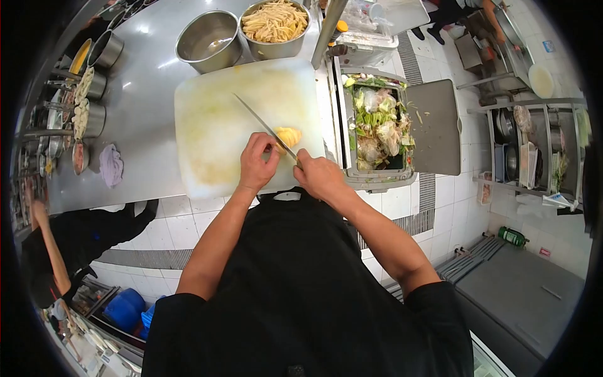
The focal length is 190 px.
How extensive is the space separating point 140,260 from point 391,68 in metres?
3.100

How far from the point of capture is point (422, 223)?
1.606 meters

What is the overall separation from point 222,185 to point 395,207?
1429mm

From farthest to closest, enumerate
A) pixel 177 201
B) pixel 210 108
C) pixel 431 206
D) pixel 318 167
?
pixel 431 206, pixel 177 201, pixel 210 108, pixel 318 167

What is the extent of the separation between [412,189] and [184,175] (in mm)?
1657

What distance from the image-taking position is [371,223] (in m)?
0.336

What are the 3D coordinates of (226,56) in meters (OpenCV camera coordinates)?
(-0.203, -0.343, 0.381)

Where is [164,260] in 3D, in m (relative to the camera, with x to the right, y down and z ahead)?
(-1.378, 0.700, 1.429)

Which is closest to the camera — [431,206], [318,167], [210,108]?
[318,167]

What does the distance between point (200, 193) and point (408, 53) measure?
206.6cm

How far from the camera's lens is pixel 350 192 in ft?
1.210

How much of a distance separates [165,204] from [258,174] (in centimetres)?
139.2

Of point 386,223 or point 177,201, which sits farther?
point 177,201

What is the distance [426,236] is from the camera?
1635 mm

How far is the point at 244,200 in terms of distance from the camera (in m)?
0.405

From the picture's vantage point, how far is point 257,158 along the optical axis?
399mm

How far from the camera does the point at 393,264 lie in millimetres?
308

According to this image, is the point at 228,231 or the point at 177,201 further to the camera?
the point at 177,201

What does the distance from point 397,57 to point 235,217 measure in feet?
6.049

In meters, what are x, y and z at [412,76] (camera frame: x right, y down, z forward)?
(1.026, -1.067, 1.388)

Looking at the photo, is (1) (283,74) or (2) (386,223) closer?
(2) (386,223)

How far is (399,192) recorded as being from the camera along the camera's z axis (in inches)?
58.63

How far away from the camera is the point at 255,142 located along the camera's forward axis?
393 mm
